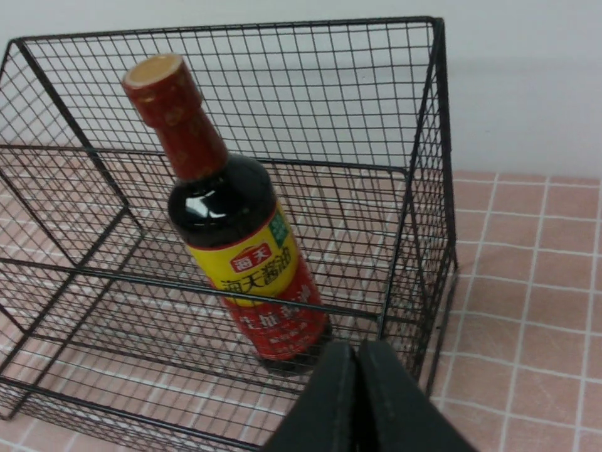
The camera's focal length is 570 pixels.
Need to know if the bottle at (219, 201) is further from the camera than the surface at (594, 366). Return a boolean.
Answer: false
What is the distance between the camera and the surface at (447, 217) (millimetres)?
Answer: Somewhere near 441 millimetres.
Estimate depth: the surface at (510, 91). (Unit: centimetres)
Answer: The surface at (510, 91) sits about 49.7 centimetres away.
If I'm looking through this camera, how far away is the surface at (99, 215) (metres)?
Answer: Approximately 0.644 metres.
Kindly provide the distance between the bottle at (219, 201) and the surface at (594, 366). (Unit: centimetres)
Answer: Best guess: 29.6 centimetres.
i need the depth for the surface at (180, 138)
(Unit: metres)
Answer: That's 0.283 metres.
